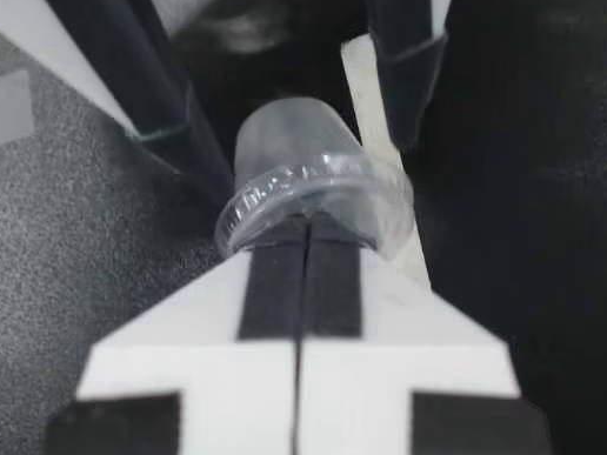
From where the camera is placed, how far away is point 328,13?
8.23 inches

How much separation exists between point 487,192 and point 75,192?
0.379ft

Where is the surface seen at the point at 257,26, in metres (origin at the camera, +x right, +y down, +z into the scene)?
(-0.013, -0.057, 0.213)

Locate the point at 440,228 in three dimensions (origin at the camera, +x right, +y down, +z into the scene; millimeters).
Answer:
(35, 0, 191)

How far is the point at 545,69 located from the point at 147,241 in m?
0.115

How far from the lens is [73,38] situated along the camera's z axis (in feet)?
0.365

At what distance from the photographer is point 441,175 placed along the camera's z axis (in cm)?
19.4

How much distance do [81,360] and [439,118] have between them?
11.8cm

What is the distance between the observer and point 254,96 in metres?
0.209

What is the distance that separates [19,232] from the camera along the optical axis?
0.219 m

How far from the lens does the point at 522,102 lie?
192 mm

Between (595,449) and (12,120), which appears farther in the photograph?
(12,120)

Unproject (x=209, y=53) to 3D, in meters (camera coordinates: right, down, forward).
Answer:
(-0.027, -0.050, 0.215)

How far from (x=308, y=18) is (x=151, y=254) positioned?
0.260 feet

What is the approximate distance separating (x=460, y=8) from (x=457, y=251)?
65mm

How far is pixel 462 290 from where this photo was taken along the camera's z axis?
18.7 centimetres

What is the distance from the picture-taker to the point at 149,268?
207 millimetres

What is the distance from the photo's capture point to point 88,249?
8.37 inches

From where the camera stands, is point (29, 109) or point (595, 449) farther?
point (29, 109)
